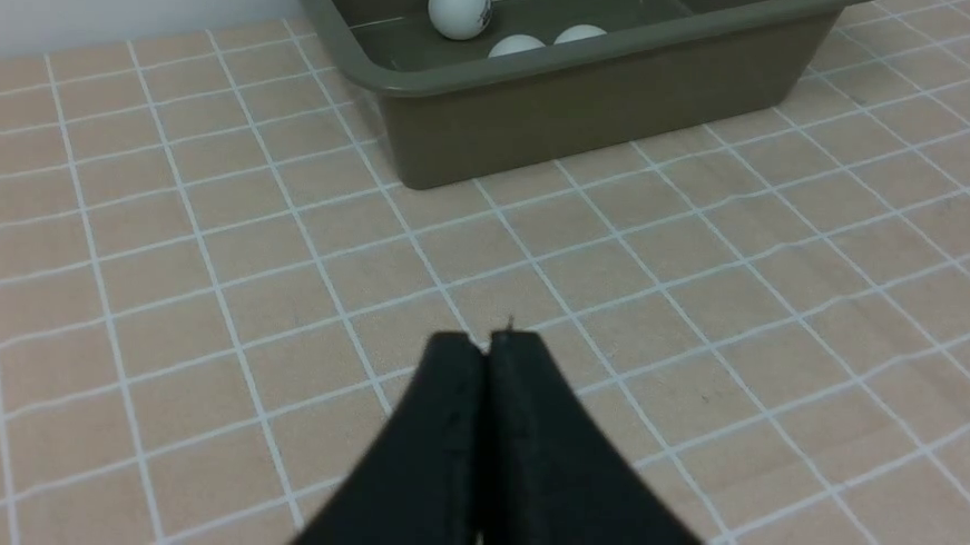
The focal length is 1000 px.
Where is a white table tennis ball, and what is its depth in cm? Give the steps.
Location: (457, 7)
Edge pixels: (428, 7), (490, 7)
Size in the image = 490 − 428 = 62 px
Physical size ≈ 3.9 cm
Depth = focal length × physical size / size in the image = 1000 × 3.9 / 62 = 62.9 cm
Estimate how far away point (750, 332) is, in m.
0.454
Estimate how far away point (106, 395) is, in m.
0.414
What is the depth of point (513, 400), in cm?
9.6
